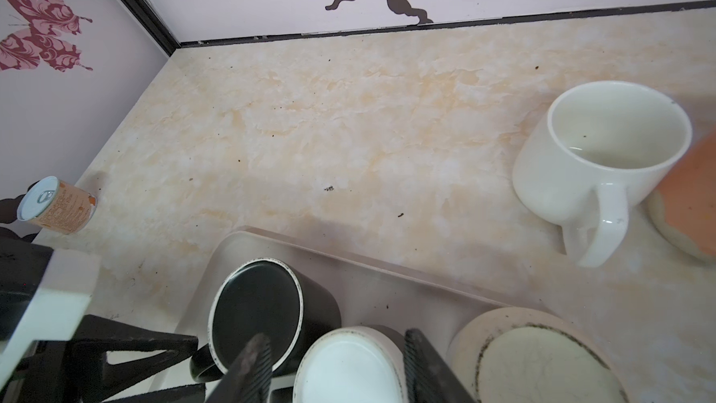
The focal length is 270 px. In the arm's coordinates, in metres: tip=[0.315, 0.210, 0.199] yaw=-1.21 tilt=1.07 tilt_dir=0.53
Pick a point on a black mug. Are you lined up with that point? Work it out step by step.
Black mug: at (267, 299)
Spot straight below the gripper: (373, 358)
Error right in the picture ≈ -0.079 m
Error up in the picture ≈ 0.038 m
Picture right, in the arm's axes = (cos(yaw), sin(yaw)) = (cos(-1.21), sin(-1.21)) = (0.353, -0.936)
Picture up, in the arm's axes = (-sin(yaw), cos(yaw)) = (0.936, 0.353)
Move = error right × picture right + error up × picture up = -0.079 × (0.353, -0.936) + 0.038 × (0.936, 0.353) = (0.008, 0.087) m
New position = tip + move = (0.315, 0.210) + (0.008, 0.087) = (0.323, 0.297) m
Length of the move = √(0.008² + 0.087²) = 0.087 m
Lined up (within 0.02 m)? 0.087 ≥ 0.02, so no
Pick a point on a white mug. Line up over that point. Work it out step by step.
White mug: at (609, 139)
Spot straight below the gripper: (373, 358)
Error right in the picture ≈ 0.225 m
Error up in the picture ≈ 0.164 m
Picture right, in the arm's axes = (cos(yaw), sin(yaw)) = (cos(-1.21), sin(-1.21)) = (0.353, -0.936)
Picture up, in the arm's axes = (-sin(yaw), cos(yaw)) = (0.936, 0.353)
Move = error right × picture right + error up × picture up = 0.225 × (0.353, -0.936) + 0.164 × (0.936, 0.353) = (0.233, -0.153) m
New position = tip + move = (0.315, 0.210) + (0.233, -0.153) = (0.548, 0.057) m
Length of the move = √(0.233² + (-0.153)²) = 0.279 m
Lined up before the move (within 0.02 m)? 0.279 ≥ 0.02, so no
